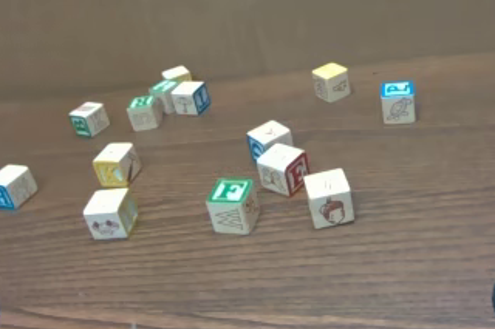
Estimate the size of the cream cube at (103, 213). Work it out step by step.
Real size ≈ 4.2 cm
Endpoints: (84, 213), (136, 213)
Apparent size = 136 - 84 = 52 px
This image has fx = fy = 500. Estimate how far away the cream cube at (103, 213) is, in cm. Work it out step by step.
Distance = focal length × real size / apparent size = 500 × 4.2 / 52 = 40.4 cm
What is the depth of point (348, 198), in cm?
36.5
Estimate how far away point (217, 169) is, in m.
0.476
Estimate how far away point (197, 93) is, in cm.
57.9
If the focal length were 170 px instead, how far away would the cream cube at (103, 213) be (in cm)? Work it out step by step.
Distance = focal length × real size / apparent size = 170 × 4.2 / 52 = 13.7 cm
